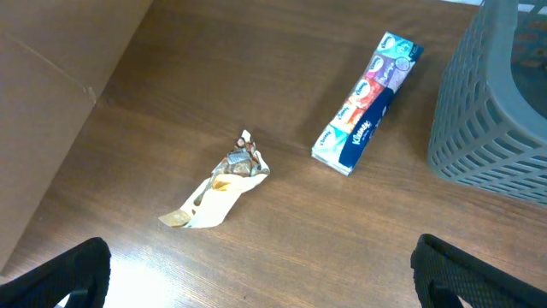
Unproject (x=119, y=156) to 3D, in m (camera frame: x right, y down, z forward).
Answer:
(-0.318, 0.003, 0.566)

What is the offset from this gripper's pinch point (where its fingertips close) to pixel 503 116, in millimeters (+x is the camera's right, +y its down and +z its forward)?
(180, -63, 119)

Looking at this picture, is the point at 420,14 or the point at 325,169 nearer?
the point at 325,169

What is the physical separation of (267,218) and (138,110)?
0.37 metres

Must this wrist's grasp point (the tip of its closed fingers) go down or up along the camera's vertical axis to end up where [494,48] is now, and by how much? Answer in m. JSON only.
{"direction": "up", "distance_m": 0.122}

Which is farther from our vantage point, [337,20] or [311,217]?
[337,20]

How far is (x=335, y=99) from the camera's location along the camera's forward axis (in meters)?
0.54

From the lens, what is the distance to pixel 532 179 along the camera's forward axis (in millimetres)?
303

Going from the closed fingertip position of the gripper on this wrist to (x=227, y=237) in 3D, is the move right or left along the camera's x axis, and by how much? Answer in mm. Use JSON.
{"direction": "left", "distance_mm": 81}

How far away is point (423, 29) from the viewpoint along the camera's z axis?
0.57 metres

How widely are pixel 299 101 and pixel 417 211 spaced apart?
0.952 ft

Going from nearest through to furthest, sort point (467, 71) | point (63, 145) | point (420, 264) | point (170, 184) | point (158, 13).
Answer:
point (420, 264) → point (467, 71) → point (170, 184) → point (63, 145) → point (158, 13)

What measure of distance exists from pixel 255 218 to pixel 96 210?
0.32 m

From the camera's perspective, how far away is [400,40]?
19.52 inches

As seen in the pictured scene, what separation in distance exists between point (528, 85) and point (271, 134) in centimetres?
45.2

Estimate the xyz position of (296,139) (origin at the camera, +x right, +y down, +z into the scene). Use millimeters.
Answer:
(41, -28, 527)

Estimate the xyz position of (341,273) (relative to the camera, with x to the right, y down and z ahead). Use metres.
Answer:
(0.108, 0.191, 0.446)

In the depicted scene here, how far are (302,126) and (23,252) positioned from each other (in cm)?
58.7

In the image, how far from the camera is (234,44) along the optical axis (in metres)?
0.62

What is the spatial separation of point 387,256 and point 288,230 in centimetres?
16.5

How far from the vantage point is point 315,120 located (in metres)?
0.53

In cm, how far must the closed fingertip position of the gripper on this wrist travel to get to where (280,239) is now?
39.5

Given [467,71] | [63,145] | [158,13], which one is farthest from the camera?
[158,13]

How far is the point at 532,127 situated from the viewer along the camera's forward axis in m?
0.20

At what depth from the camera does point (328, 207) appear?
48.1cm

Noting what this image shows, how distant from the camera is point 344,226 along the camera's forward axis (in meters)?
0.47
